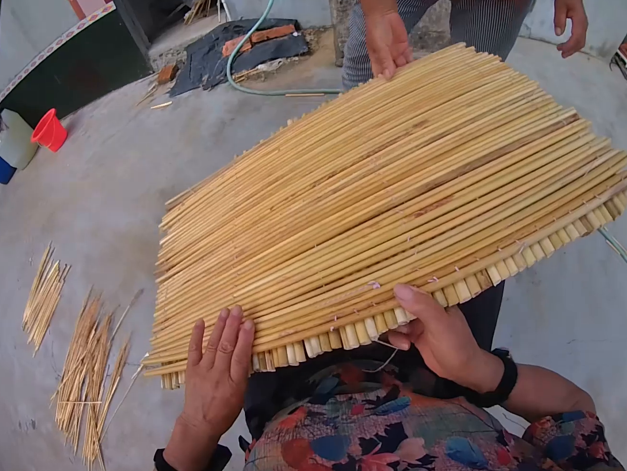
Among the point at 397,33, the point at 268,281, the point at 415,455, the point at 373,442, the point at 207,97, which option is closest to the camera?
the point at 415,455

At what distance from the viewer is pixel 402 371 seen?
39.0cm

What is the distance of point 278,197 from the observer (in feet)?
1.354

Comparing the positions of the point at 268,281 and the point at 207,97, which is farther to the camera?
the point at 207,97

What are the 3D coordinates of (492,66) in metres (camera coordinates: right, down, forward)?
(0.260, -0.256, 0.325)

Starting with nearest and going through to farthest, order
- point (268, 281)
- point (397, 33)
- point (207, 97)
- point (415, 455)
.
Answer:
point (415, 455) < point (268, 281) < point (397, 33) < point (207, 97)

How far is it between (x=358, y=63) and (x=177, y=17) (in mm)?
1762

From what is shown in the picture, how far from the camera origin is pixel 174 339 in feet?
1.283

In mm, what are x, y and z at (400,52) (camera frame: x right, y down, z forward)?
(148, -329, 435)

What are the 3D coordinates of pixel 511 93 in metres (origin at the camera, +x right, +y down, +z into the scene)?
(0.252, -0.186, 0.283)

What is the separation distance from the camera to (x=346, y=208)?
336 millimetres

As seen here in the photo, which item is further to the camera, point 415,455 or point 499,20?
point 499,20

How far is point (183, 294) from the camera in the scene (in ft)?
1.395

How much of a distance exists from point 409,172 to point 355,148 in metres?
0.095

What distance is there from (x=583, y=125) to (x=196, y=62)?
180.2 centimetres

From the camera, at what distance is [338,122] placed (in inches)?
16.96

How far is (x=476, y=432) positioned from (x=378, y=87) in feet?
1.591

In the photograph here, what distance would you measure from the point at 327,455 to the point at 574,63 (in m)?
2.255

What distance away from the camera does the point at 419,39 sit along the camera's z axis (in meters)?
1.114

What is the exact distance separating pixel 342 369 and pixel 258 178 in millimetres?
317

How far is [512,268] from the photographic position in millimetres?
213

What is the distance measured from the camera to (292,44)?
1.278 meters
